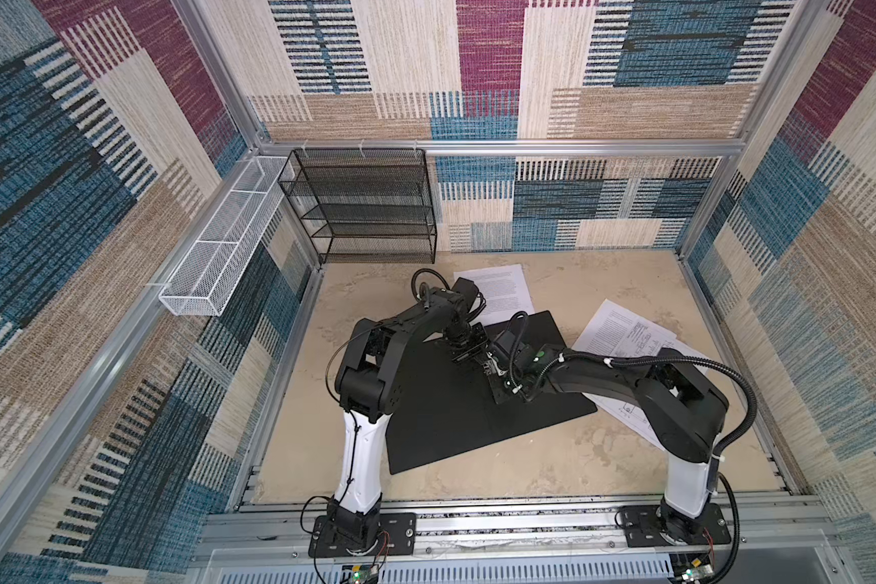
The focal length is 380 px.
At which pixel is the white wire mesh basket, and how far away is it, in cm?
(207, 280), 72.0 cm
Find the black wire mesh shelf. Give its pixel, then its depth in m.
(355, 206), 1.126 m
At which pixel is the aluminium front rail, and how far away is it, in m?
(765, 530), 0.752 m
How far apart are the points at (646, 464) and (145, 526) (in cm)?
93.2
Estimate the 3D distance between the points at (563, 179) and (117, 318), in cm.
98.4
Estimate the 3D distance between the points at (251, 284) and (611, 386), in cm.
85.7
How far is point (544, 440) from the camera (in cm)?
86.8
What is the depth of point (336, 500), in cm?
64.6
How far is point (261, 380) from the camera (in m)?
0.966
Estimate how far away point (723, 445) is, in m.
0.522
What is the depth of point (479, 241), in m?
1.242
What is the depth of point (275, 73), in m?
0.833
